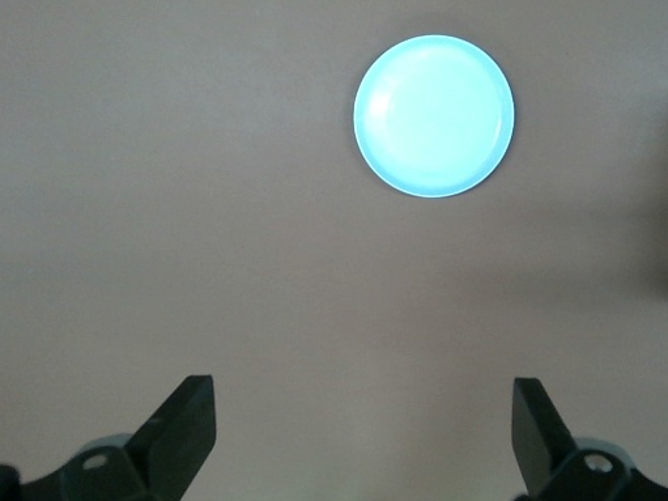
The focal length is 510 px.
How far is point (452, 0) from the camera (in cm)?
58.5
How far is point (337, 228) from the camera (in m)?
0.637
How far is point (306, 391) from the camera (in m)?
0.675
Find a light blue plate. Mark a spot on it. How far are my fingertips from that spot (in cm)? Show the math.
Where the fingertips would meet: at (363, 406), depth ≈ 16.4 cm
Light blue plate: at (433, 111), depth ≈ 59.9 cm
Ahead = object depth - fingertip depth = 59.9 - 16.4 = 43.5 cm
Right of the fingertips ≈ 5.6 cm
Down from the fingertips ≈ -18.4 cm
Distance = sqrt(ahead^2 + right^2 + down^2) = sqrt(43.5^2 + 5.6^2 + (-18.4)^2) = 47.6 cm
